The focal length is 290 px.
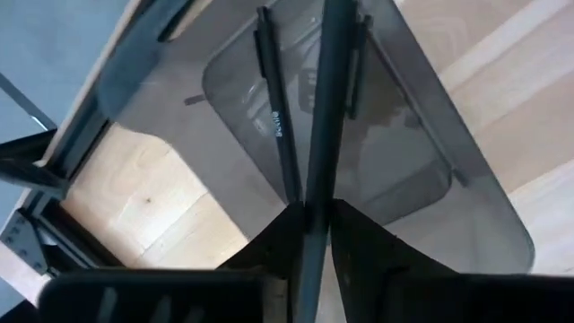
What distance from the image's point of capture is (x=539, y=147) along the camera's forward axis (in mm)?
181

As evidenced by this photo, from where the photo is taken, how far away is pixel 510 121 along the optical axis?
0.591 ft

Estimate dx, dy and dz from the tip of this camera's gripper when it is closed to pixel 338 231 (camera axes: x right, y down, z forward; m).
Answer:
(0.005, 0.001, -0.021)

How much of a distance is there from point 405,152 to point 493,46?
7.9 centimetres

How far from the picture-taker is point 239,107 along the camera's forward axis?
8.56 inches

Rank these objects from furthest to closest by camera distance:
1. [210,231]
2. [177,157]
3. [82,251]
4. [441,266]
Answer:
[82,251] > [210,231] > [177,157] > [441,266]

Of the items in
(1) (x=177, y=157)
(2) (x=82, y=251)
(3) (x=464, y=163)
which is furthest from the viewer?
(2) (x=82, y=251)

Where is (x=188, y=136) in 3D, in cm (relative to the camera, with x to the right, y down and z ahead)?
(-7.2, -2.0, 20.6)

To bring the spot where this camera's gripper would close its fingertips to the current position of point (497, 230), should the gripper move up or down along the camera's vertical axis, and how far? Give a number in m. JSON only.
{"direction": "down", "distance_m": 0.028}

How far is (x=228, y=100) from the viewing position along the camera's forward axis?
0.714 feet

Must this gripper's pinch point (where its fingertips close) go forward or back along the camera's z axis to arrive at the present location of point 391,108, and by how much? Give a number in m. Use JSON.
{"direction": "forward", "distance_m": 0.084}

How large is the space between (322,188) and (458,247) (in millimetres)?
175

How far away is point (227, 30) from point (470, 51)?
0.507 feet

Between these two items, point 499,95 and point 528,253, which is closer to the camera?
point 499,95

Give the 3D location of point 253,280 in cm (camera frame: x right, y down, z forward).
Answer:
(-0.4, 1.4, 3.5)

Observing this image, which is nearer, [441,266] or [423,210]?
[441,266]

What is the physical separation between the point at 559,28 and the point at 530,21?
0.01 m

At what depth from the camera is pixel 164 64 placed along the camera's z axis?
0.18 m

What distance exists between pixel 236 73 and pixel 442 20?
0.14 meters

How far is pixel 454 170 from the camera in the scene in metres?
0.20

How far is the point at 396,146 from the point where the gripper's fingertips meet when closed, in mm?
117

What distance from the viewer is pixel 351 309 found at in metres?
0.08

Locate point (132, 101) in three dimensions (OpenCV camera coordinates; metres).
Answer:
(-0.088, -0.035, 0.161)

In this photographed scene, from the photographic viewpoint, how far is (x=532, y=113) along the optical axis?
17.6 centimetres

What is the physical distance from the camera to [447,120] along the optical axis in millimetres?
189

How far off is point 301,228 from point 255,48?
15.3 centimetres

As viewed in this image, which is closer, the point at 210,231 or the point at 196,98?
the point at 196,98
